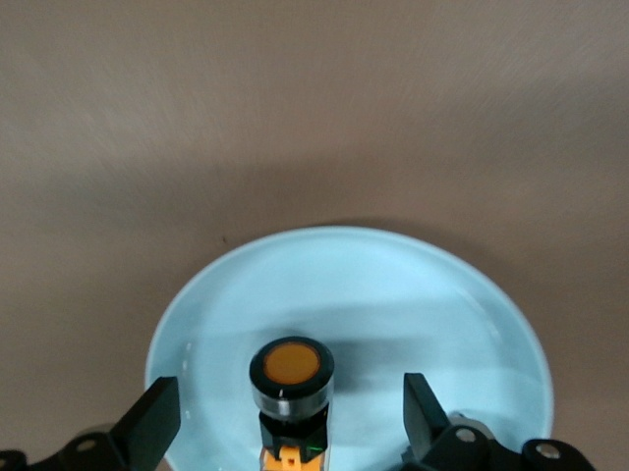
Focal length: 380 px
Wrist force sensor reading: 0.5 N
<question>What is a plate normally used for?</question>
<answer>It is normally used for holding or serving food.</answer>
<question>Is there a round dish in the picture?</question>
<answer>Yes, there is.</answer>
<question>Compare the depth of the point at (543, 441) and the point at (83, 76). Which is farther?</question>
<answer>The point at (83, 76)</answer>
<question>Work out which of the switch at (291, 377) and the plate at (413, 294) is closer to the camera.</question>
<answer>The switch</answer>
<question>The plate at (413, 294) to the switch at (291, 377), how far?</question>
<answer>7 cm</answer>
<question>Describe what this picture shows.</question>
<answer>A push-button part with an orange top sits over a pale blue plate on a brown surface, with black gripper fingers on either side.</answer>
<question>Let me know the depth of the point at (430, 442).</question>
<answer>11 cm</answer>
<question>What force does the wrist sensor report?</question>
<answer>0.5 N</answer>
